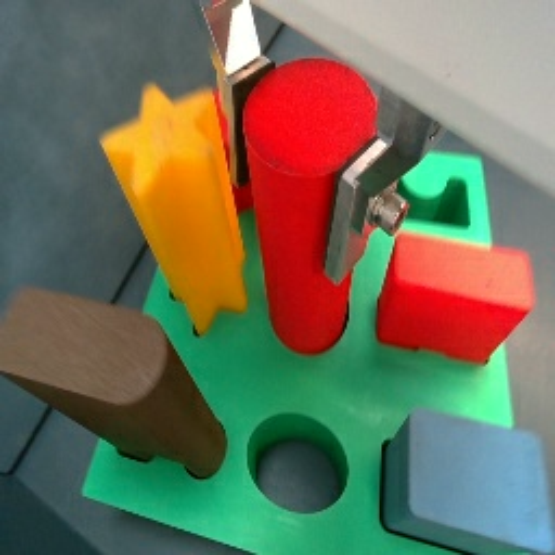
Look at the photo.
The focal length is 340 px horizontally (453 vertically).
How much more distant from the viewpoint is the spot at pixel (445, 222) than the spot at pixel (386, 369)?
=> 3.3in.
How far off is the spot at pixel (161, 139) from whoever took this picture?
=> 5.9in.
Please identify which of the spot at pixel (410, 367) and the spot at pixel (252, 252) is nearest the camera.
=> The spot at pixel (410, 367).
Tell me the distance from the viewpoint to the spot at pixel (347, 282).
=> 7.2in.
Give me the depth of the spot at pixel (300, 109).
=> 5.2in.
